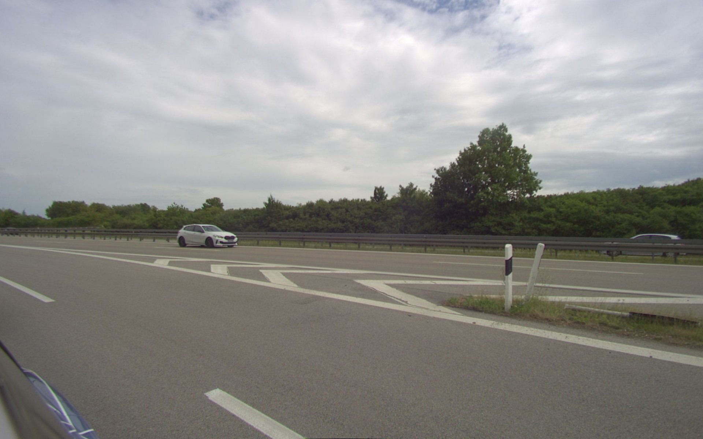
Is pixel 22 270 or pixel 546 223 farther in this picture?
pixel 546 223

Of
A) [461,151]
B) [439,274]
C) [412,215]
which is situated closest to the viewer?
[439,274]

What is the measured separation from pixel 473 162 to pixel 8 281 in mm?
36931

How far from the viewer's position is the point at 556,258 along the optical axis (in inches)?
620

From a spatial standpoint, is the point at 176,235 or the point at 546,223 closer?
the point at 176,235

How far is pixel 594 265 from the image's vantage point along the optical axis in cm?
1313

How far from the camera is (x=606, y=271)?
11.0m

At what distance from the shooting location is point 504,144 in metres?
36.9

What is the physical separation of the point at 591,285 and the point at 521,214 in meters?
30.7

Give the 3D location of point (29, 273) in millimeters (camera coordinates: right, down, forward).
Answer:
(-9624, 1635, 11086)

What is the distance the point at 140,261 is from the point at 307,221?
3257 cm

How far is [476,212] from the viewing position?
1513 inches

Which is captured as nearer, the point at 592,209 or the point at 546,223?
the point at 592,209

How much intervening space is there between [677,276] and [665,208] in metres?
26.7

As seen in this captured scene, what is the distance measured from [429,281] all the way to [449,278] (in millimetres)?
643

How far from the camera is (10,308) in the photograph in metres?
6.49

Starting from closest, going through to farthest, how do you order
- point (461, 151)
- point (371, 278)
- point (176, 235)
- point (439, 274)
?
point (371, 278), point (439, 274), point (176, 235), point (461, 151)

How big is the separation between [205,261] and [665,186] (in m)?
39.0

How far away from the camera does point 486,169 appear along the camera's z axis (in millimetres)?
36375

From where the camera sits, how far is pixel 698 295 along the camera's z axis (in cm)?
716

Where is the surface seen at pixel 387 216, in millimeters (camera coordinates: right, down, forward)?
(4793, -191, 42320)

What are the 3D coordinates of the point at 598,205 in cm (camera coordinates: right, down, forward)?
(2168, -108, 3133)

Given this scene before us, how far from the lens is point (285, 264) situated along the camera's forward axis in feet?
42.2
